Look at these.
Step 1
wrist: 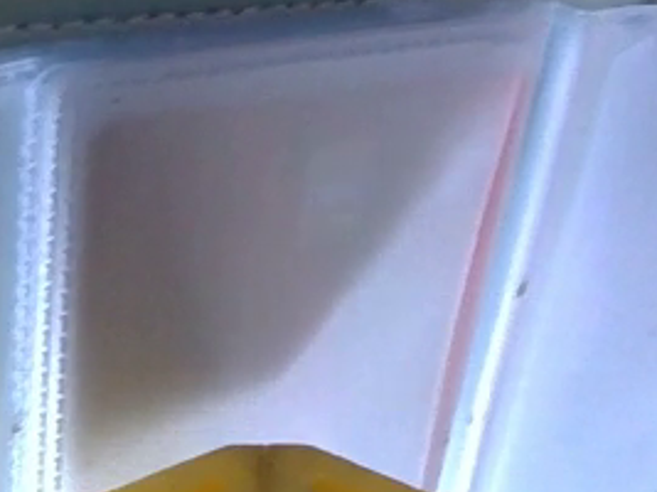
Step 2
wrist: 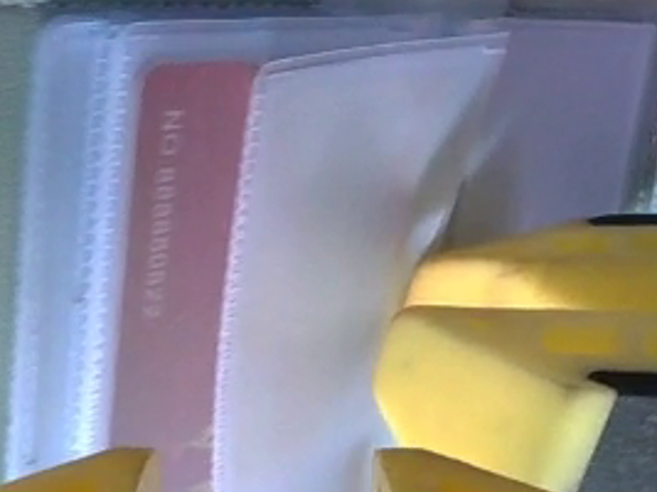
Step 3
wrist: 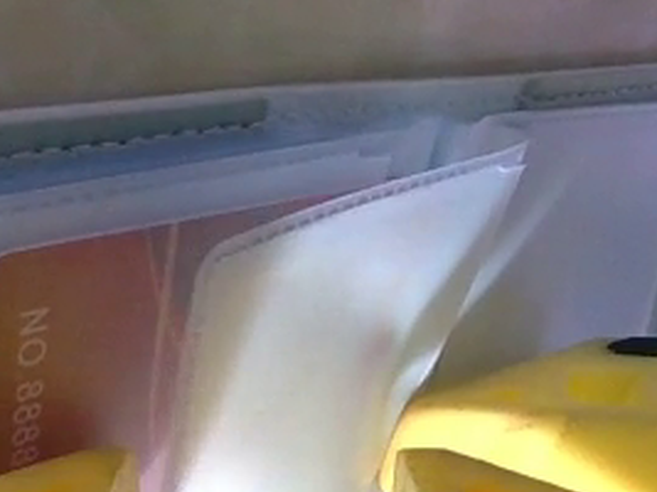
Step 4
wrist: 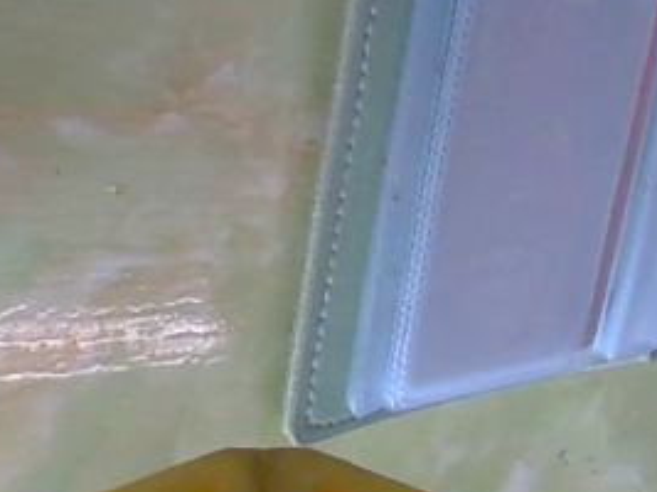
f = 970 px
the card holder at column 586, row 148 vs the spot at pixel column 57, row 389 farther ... card holder at column 586, row 148
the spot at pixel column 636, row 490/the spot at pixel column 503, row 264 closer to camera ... spot at pixel column 503, row 264
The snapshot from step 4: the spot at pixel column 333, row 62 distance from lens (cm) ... 16
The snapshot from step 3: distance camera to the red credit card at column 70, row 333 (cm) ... 9
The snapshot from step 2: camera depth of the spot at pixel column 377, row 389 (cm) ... 15
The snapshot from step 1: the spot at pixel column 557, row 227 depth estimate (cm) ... 13
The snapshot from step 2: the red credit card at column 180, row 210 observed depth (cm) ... 12
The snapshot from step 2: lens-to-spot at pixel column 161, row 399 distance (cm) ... 13
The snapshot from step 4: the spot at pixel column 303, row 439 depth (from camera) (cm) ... 17
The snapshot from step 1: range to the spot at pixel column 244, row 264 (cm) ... 9
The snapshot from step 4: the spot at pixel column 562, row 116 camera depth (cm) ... 18
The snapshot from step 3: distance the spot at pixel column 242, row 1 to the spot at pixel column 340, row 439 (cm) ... 6
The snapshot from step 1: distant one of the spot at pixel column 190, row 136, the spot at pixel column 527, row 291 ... spot at pixel column 527, row 291
